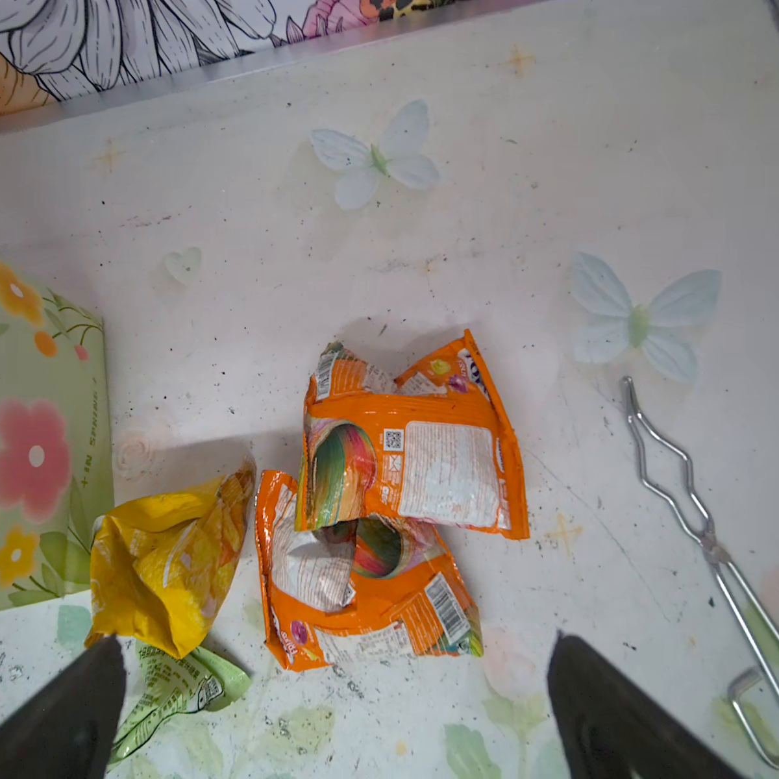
1. Horizontally speaking, would a leftward step take the gripper away from the yellow packet @ (165, 553)? Yes or no?
No.
2. Tell me: left or right, which way does the bright green packet @ (200, 683) have to move in this photo to be in line with the gripper?
right
3. Toward the bright green packet @ (200, 683), does the yellow packet @ (165, 553) need to move up or down in the image?
down
